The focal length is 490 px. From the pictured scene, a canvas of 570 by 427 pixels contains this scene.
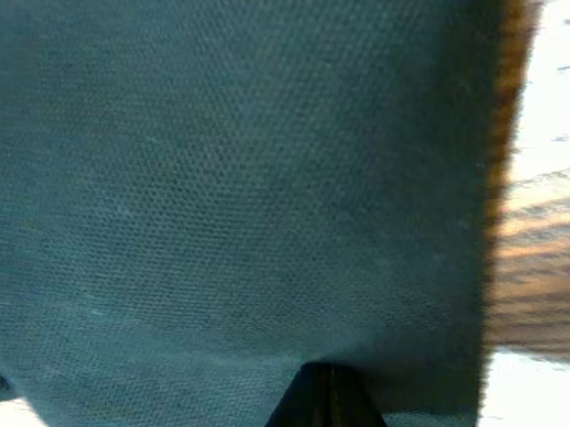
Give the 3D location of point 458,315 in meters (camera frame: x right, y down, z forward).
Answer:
(0.033, 0.019, 0.091)

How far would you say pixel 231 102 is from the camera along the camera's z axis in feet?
0.278

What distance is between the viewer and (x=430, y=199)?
0.273 feet

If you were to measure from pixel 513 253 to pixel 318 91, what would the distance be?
4.4 centimetres

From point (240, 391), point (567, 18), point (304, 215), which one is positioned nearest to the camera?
point (567, 18)

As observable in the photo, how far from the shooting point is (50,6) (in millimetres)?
92

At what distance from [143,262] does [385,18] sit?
0.066m

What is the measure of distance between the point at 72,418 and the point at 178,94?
9.8 cm

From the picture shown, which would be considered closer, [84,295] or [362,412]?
[362,412]

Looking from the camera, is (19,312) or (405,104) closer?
(405,104)

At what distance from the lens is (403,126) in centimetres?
7.8

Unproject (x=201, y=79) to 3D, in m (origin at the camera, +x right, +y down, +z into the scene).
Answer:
(-0.014, -0.023, 0.085)

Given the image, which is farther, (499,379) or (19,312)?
(19,312)

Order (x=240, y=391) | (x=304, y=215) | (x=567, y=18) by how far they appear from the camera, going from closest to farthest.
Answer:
(x=567, y=18)
(x=304, y=215)
(x=240, y=391)

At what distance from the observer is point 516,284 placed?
0.281 feet

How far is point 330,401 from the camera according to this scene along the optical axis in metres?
0.078

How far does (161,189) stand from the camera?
3.77 inches

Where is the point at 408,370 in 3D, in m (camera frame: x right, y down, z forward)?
(0.025, 0.031, 0.097)

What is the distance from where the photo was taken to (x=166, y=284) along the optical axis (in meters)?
0.104

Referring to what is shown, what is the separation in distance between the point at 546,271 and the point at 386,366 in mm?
36

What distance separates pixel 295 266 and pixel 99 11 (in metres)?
0.057

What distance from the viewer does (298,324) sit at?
9.9 cm

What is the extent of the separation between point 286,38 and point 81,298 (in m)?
0.075
